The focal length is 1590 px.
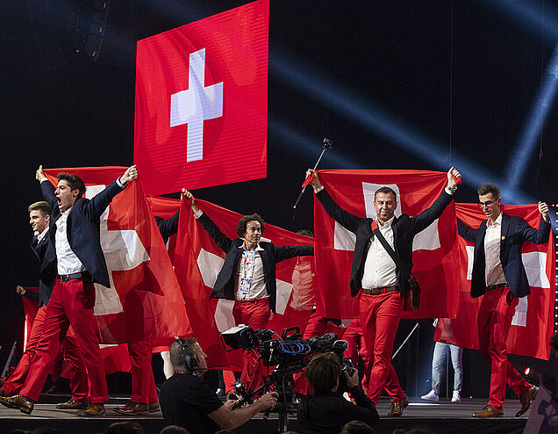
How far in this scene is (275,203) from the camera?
18.5m

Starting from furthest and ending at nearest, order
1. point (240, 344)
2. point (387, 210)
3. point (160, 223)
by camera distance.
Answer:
1. point (160, 223)
2. point (387, 210)
3. point (240, 344)

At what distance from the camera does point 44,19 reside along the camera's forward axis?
1841 centimetres

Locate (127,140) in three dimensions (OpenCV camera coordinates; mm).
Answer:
(-1901, -964, 19906)

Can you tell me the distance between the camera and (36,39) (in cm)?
1867

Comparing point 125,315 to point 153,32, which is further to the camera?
point 153,32

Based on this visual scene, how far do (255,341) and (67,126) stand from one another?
10.3 m

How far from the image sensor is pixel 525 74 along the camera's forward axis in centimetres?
1773

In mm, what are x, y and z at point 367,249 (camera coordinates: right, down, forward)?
(669, 250, 12031)

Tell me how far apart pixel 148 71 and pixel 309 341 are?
10434mm

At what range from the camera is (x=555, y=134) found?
1755cm

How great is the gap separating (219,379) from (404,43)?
4.39 metres

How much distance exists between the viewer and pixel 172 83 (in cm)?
1881

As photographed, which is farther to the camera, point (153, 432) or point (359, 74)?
point (359, 74)

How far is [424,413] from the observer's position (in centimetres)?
1221

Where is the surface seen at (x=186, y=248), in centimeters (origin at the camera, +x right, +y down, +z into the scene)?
(-84, 28, 1441)

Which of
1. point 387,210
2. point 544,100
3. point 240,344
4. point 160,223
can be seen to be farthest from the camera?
point 544,100

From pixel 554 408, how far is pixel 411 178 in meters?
6.98

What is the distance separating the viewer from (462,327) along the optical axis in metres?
14.5

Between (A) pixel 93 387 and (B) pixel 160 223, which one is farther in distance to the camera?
(B) pixel 160 223

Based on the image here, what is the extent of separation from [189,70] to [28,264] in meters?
2.97

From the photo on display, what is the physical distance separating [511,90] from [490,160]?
811 mm

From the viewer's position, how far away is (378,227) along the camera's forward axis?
39.9ft
